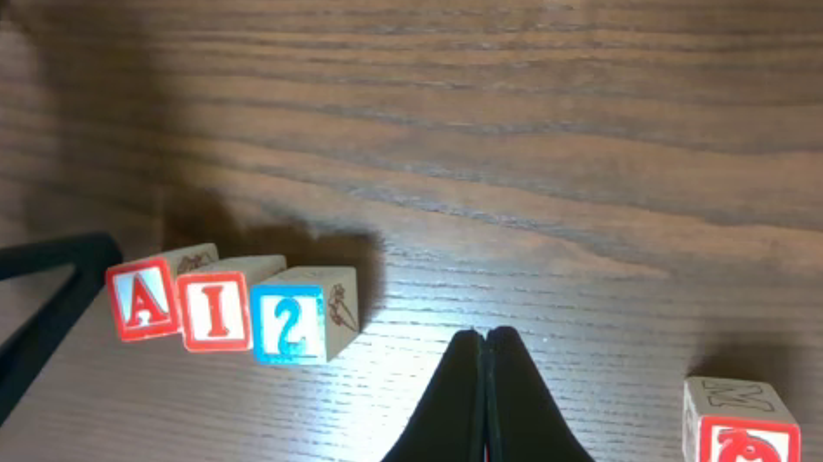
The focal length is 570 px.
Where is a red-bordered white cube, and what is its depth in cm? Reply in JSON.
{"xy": [141, 278], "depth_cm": 21.9}
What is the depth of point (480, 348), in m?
0.083
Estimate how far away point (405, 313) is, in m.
0.229
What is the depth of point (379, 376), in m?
0.233
